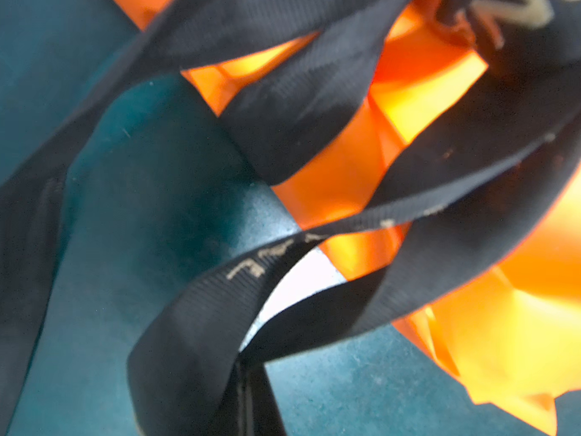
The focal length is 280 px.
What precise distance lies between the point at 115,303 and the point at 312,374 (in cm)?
9.2

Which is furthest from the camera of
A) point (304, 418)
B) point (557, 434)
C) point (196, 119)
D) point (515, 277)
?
point (557, 434)

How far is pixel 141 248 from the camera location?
3.90 inches

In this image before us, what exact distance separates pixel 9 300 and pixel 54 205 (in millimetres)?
38

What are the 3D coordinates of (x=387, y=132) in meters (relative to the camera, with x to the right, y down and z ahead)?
(0.024, -0.020, 0.076)

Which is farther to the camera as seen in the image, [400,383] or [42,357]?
[400,383]

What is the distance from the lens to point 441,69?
73mm

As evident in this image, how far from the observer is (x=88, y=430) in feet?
0.360

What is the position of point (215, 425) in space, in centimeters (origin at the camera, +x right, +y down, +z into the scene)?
(-1.7, 4.4, 6.4)

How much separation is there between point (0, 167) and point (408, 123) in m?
0.124

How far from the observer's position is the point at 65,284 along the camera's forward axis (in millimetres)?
94

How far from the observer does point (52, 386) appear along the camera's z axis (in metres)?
0.101

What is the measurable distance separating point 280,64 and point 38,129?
0.081 m

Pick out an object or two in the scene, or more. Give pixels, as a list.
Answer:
- ribbed band (194, 337)

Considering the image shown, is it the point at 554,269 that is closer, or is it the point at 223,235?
the point at 554,269

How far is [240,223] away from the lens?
0.355ft

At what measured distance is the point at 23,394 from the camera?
98 millimetres

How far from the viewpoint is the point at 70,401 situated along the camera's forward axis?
0.105 meters
